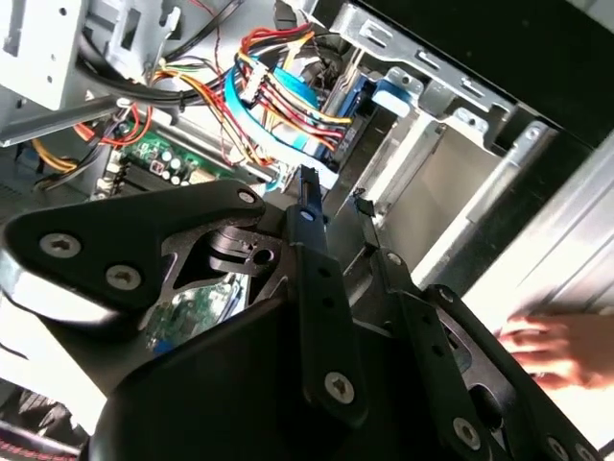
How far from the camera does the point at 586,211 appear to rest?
1.153 feet

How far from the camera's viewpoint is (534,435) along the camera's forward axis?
0.08 metres

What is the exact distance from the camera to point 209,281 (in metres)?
0.11

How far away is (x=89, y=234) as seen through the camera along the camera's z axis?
0.237ft

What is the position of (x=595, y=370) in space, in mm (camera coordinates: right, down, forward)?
(273, 134, 354)

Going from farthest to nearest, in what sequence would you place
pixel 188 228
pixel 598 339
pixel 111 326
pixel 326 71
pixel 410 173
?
1. pixel 598 339
2. pixel 410 173
3. pixel 326 71
4. pixel 188 228
5. pixel 111 326

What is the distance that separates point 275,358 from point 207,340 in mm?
14

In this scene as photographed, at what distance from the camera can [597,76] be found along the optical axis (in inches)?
5.73

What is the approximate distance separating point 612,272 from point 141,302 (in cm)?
45.8

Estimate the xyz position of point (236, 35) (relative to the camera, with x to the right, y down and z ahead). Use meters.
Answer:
(-0.055, -0.154, 0.301)

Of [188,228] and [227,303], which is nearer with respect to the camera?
[188,228]

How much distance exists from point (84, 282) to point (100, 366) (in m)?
0.01

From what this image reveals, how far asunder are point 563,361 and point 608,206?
153 mm

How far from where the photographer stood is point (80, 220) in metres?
0.07

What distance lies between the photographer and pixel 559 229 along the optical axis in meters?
0.36

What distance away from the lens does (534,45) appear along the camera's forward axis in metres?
0.14

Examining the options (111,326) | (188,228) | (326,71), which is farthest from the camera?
(326,71)

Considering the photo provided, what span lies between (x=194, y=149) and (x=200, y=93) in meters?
0.08

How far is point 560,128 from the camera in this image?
0.15 meters

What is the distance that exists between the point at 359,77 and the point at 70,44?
12.9 centimetres

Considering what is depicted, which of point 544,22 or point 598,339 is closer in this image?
point 544,22

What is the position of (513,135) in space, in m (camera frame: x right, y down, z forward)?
(0.090, -0.040, 0.163)

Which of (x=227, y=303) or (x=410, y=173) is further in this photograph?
(x=227, y=303)
